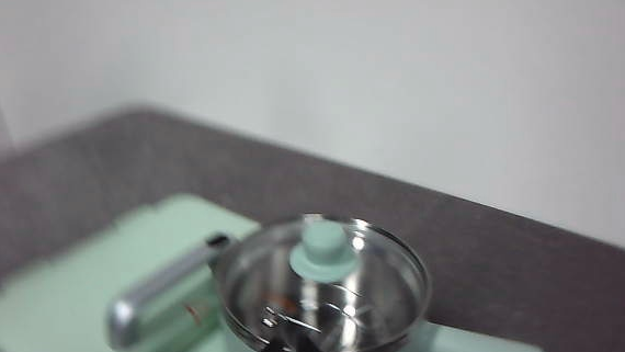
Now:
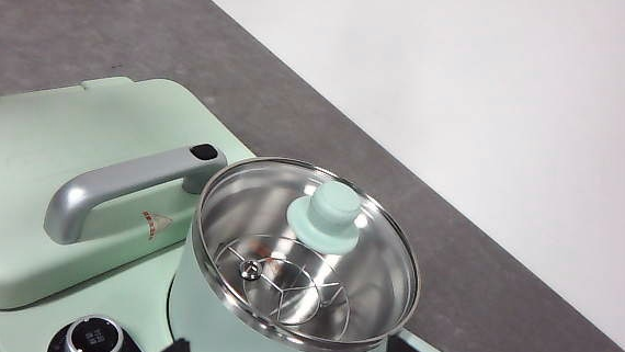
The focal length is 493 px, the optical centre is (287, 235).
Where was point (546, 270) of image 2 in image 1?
[590, 226]
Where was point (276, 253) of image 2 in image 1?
[305, 301]
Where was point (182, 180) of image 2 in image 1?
[210, 269]
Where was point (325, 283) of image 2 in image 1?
[355, 309]
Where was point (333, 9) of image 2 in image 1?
[302, 83]
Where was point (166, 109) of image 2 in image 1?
[182, 218]
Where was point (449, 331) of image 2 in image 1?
[508, 317]
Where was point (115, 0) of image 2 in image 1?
[128, 151]
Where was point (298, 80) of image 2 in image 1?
[297, 151]
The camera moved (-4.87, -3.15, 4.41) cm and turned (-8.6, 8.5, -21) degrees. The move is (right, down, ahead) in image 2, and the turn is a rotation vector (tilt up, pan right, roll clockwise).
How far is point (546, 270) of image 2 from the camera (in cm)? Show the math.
Match in image 1: (590, 226)
Lens distortion: small
With the camera's turn undone = (590, 226) rotated by (8.6, -8.5, 21) degrees = (495, 245)
Parallax in x = 495 - 546 = -51 px
Pixels from centre = 495 - 287 = 208 px
Depth = (focal length * move right - pixels from centre * move ahead) / parallax = (493 * (-4.87) - 208 * 4.41) / (-51) = (-2400.91 - 917.28) / (-51) = -3318.19 / (-51) = 65.1 cm
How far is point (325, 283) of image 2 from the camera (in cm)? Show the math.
Match in image 1: (355, 309)
Lens distortion: small
With the camera's turn undone = (355, 309) rotated by (8.6, -8.5, 21) degrees = (265, 242)
Parallax in x = 265 - 325 = -60 px
Pixels from centre = 265 - 287 = -22 px
Depth = (focal length * move right - pixels from centre * move ahead) / parallax = (493 * (-4.87) - (-22) * 4.41) / (-60) = (-2400.91 - (-97.02)) / (-60) = -2303.89 / (-60) = 38.4 cm
